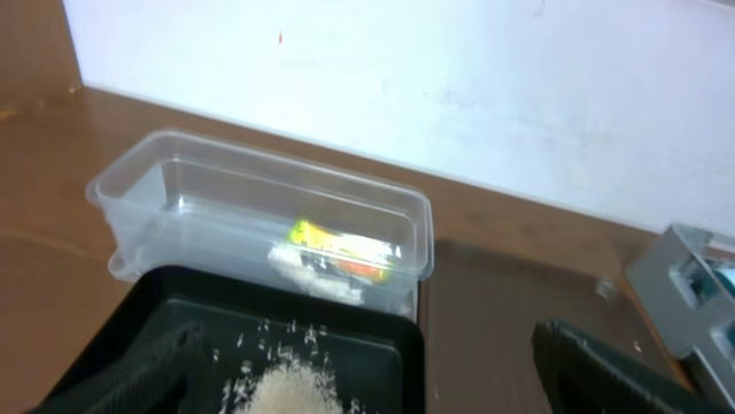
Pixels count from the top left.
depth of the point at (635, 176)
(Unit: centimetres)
64cm
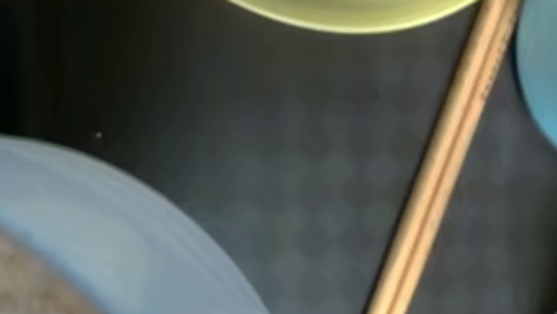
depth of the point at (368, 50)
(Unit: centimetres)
23cm
